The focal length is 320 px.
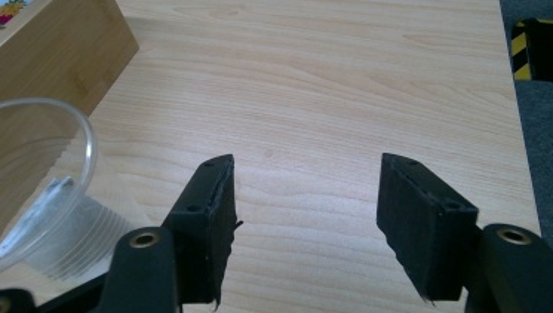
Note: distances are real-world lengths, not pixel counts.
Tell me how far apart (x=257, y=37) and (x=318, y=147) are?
128mm

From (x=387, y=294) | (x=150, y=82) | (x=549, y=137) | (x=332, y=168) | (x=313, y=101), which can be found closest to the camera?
(x=387, y=294)

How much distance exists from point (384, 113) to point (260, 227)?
11.9 centimetres

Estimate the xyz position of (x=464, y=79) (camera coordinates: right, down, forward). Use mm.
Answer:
(141, -58, 239)

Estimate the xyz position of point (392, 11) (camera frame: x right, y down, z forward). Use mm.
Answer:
(105, -132, 291)

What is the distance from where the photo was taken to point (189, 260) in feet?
0.239

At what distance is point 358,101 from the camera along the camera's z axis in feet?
0.770

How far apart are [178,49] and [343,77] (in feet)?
0.476

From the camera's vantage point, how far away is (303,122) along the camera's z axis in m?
0.228

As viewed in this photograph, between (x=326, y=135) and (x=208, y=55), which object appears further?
(x=208, y=55)

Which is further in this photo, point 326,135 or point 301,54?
point 301,54

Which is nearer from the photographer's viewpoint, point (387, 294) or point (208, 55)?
point (387, 294)

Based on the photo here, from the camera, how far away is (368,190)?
0.641 ft

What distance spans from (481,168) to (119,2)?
359mm

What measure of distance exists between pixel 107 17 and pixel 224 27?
96 millimetres

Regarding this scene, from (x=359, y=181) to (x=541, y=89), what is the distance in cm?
118.5

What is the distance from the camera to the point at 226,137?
0.226 metres

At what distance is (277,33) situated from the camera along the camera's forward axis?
285 millimetres

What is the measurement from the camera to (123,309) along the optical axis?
0.050m

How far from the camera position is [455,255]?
0.235 ft

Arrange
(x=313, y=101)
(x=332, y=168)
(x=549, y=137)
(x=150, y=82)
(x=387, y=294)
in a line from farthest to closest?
(x=549, y=137)
(x=150, y=82)
(x=313, y=101)
(x=332, y=168)
(x=387, y=294)

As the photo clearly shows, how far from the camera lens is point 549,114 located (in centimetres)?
97.6

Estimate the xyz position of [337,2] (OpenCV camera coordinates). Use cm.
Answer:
(5.8, -14.7, 30.4)
